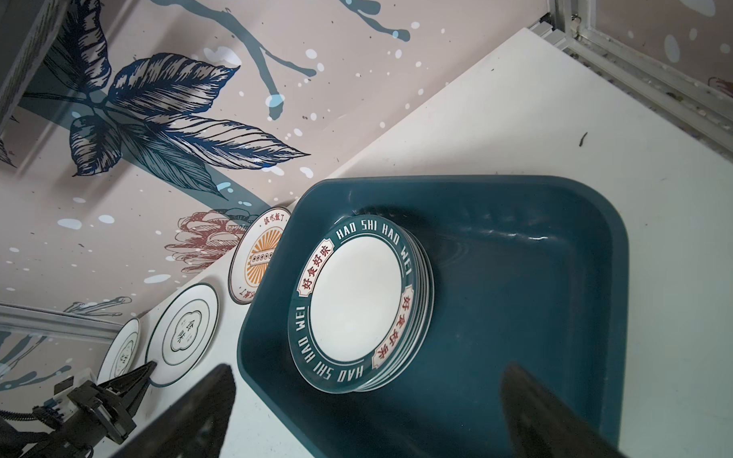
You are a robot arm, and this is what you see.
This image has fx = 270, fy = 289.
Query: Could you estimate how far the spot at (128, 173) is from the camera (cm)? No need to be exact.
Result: The camera is separated from the spot at (128, 173) by 46 cm.
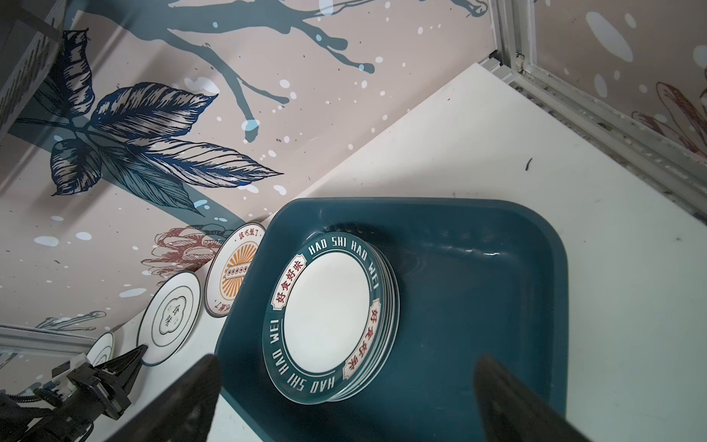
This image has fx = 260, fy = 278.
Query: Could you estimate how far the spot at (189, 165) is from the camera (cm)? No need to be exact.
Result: The camera is separated from the spot at (189, 165) by 45 cm.
